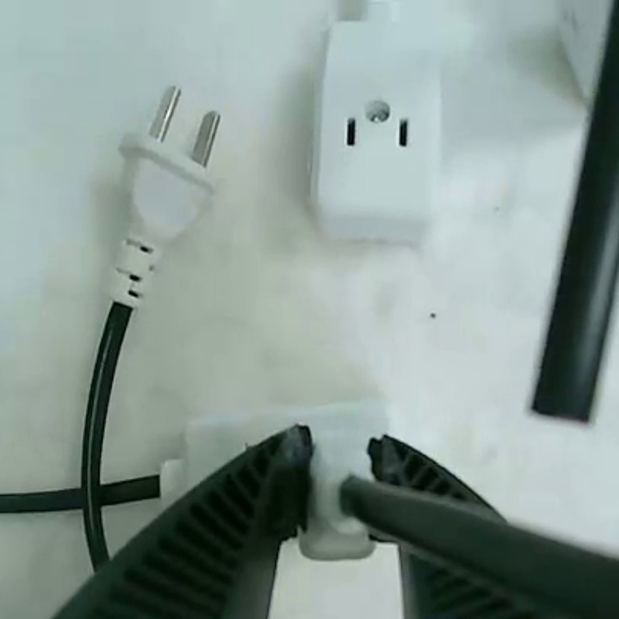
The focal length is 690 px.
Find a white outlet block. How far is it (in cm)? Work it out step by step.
Pixel: (375, 129)
Opposite edges: (319, 123), (439, 137)
Size in pixels = √((439 − 319)² + (137 − 123)²) = 121 px
Actual size ≈ 2.8 cm
Distance from the camera = focal length × actual size / size in pixels = 690 × 2.8 / 121 = 16.0 cm
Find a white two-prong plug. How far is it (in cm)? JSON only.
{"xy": [168, 168], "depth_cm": 16.5}
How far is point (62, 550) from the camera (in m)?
0.166
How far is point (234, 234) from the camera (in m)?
0.178
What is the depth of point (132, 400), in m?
0.171
